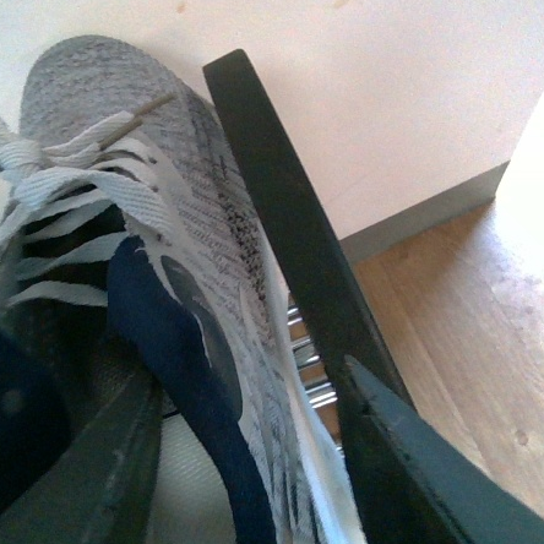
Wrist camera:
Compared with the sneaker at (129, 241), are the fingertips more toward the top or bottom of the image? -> bottom
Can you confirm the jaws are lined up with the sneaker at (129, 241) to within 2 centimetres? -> no
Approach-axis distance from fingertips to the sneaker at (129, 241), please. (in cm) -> approximately 1.2 centimetres
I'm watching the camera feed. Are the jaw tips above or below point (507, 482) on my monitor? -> above
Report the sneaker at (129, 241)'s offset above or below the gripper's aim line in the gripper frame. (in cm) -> 2.3 centimetres up
